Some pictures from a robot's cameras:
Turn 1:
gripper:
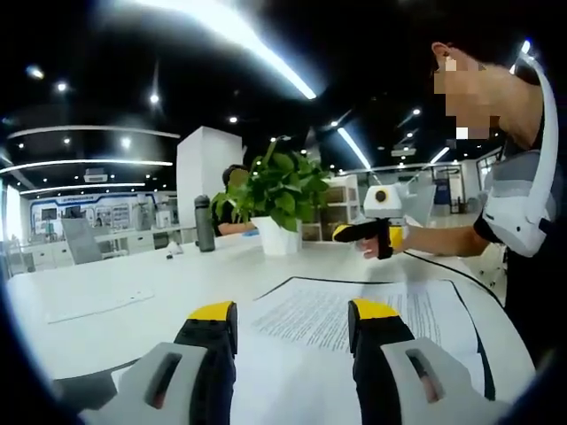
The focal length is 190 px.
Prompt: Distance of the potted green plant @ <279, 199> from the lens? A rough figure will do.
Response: Depth: 498 millimetres.

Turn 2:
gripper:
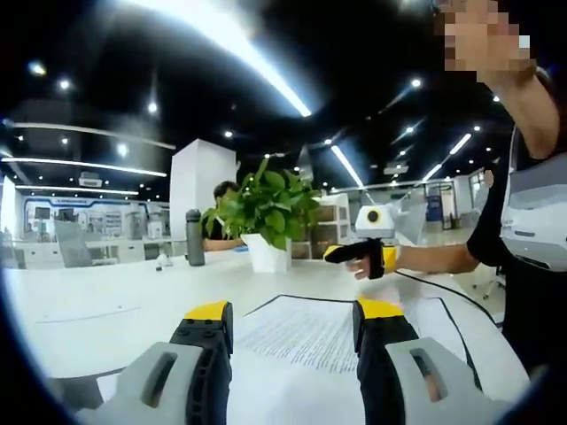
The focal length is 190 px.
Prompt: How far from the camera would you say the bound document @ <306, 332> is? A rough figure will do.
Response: 216 millimetres, roughly.

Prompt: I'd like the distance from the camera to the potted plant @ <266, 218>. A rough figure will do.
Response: It's roughly 503 millimetres from the lens.

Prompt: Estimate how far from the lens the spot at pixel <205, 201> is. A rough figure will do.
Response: Somewhere near 3094 millimetres.

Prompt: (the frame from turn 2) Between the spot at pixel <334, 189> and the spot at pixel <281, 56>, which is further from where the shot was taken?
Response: The more distant is the spot at pixel <334, 189>.

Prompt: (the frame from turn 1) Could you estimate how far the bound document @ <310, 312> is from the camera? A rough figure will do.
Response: The camera is 235 millimetres from the bound document @ <310, 312>.

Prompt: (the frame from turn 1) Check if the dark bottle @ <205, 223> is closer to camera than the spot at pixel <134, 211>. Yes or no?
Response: yes

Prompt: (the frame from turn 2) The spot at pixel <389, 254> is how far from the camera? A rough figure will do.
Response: Approximately 313 millimetres.

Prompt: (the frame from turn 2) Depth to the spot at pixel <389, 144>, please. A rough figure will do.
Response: Close to 3847 millimetres.

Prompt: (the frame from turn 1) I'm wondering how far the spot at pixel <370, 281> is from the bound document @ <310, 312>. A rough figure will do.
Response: Looks like 141 millimetres.

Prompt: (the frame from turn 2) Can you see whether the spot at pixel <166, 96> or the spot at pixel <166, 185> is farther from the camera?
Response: It would be the spot at pixel <166, 185>.

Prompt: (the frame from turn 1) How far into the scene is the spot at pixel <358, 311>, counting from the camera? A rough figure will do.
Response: I'd estimate 92 millimetres.

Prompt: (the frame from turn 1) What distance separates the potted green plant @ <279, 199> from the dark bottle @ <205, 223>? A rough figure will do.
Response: Estimated: 385 millimetres.

